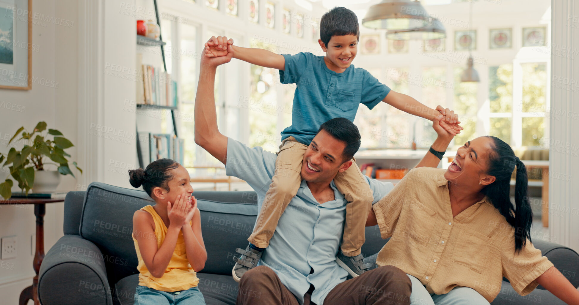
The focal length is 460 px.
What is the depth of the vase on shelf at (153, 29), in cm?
357.8
